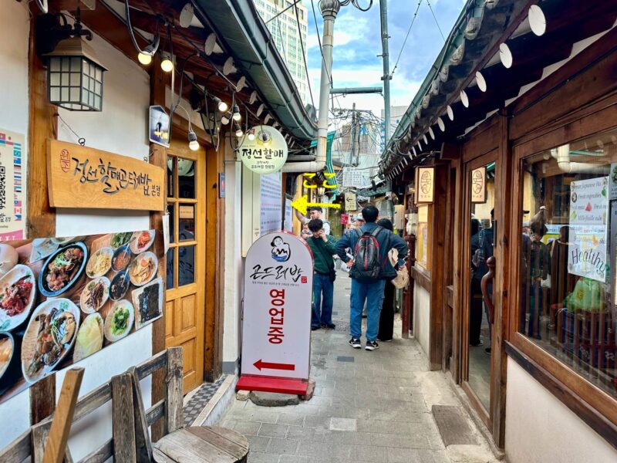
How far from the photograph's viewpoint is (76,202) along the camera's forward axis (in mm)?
2244

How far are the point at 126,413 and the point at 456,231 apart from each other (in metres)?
3.96

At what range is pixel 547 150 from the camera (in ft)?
9.11

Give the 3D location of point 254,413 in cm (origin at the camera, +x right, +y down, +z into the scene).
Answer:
(-57, 192, 441)

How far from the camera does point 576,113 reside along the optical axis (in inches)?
93.3

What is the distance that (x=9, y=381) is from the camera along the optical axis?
184cm

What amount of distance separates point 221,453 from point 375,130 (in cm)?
1797

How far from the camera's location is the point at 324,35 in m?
7.79

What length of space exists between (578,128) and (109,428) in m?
3.38

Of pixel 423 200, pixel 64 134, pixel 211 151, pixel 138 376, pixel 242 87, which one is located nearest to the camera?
pixel 64 134

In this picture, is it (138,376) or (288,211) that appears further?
(288,211)

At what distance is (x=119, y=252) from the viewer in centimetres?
270

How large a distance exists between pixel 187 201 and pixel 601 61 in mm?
3511

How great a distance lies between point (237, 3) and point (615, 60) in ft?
6.45

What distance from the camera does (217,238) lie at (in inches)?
181

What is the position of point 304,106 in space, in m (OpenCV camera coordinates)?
(-0.06, -1.79, 6.00)

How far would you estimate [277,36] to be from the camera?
22.7ft

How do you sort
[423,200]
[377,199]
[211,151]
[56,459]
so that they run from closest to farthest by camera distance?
[56,459] < [211,151] < [423,200] < [377,199]

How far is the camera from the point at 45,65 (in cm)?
202

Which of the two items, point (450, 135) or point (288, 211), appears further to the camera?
point (288, 211)

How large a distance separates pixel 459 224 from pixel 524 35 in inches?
122

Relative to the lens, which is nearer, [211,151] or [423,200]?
[211,151]

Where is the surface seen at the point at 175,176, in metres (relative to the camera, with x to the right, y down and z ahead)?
(-1.30, -0.54, 4.10)
